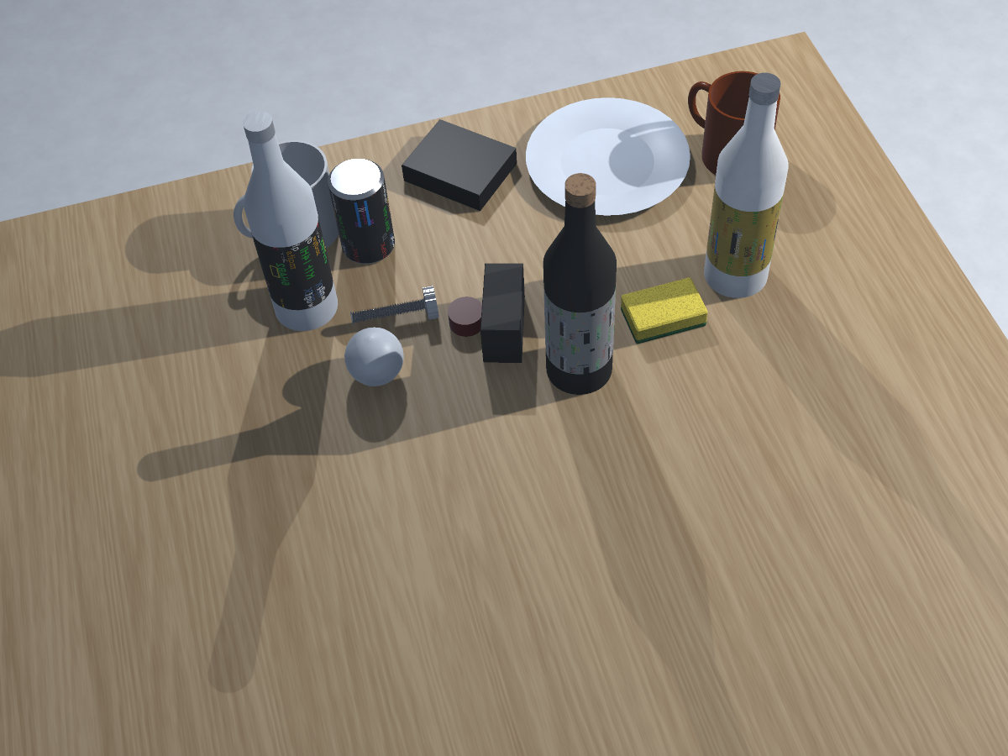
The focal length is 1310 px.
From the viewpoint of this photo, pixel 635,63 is 2.77 m away.
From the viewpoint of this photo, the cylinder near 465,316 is 1.53 m away.
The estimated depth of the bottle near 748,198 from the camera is 1.42 m.
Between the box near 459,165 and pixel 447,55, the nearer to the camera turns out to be the box near 459,165.
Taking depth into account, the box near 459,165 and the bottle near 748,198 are 0.41 m apart.
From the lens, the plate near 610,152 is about 1.70 m away.
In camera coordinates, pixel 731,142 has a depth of 1.41 m.
